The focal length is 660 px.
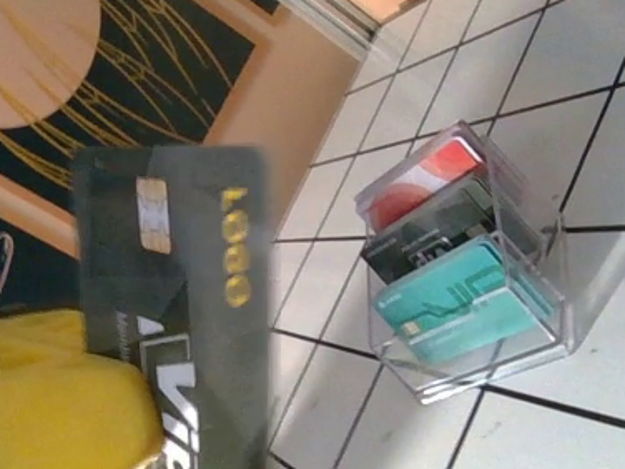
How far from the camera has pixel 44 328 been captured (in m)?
0.142

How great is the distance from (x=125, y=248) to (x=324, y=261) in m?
0.522

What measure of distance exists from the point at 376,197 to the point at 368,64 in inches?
16.32

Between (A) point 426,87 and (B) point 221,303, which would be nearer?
(B) point 221,303

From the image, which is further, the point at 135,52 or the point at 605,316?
the point at 135,52

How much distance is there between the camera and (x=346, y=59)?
2.985 feet

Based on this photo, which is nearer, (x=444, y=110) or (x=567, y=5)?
(x=567, y=5)

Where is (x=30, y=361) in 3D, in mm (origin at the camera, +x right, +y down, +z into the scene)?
(-52, 24, 115)

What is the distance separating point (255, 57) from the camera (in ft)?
2.795

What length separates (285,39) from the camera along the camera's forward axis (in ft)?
2.861

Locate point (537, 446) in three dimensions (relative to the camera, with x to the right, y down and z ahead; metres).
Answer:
(0.109, 0.104, 0.330)

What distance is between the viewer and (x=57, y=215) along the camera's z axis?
73.4 centimetres

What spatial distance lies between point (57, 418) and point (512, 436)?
289 mm

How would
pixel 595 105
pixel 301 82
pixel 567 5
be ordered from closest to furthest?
pixel 595 105 < pixel 567 5 < pixel 301 82

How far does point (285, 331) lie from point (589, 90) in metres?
0.319

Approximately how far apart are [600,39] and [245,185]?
0.439 m

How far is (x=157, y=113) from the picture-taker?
793mm

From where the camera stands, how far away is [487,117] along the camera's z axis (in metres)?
0.525

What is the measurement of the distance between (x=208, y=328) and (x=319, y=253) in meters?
0.546

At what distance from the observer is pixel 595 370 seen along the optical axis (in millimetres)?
328

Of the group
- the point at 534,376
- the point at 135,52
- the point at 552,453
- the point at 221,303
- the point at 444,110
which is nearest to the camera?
the point at 221,303

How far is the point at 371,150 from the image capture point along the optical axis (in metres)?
0.670

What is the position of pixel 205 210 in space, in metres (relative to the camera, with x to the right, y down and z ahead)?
(-0.015, -0.003, 0.092)
